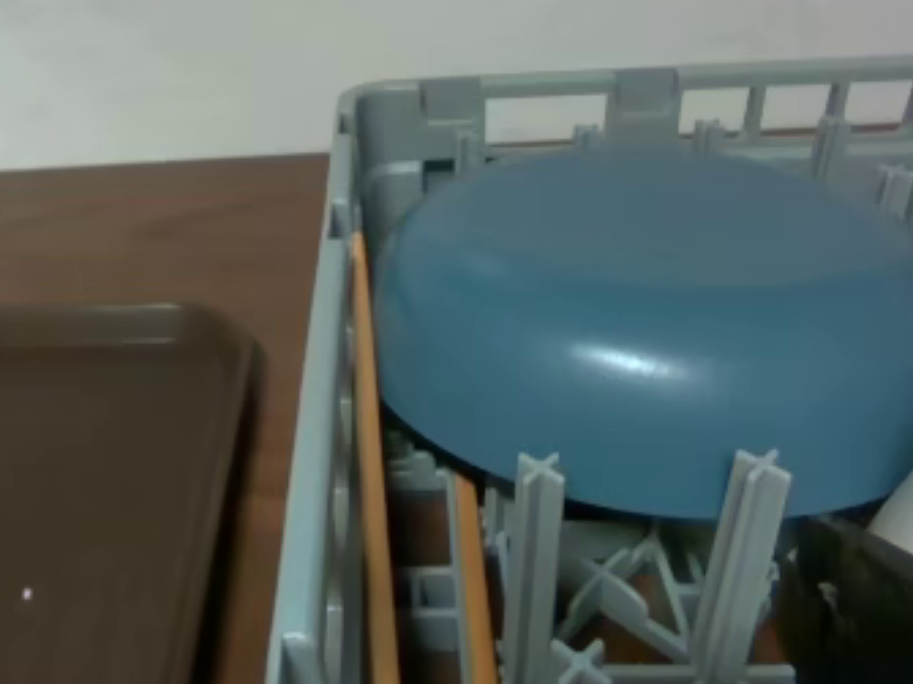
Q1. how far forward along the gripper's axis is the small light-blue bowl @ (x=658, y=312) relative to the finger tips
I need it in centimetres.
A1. around 14.4 cm

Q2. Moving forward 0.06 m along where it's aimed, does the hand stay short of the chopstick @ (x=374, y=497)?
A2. yep

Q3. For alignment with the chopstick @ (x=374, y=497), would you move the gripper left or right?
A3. right

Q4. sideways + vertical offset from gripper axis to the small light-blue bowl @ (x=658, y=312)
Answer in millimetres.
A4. 88 mm right, then 38 mm down

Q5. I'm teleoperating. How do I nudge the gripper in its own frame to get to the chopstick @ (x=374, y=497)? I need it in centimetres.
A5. 1.1 cm right, then 9.0 cm down, then 13.0 cm forward

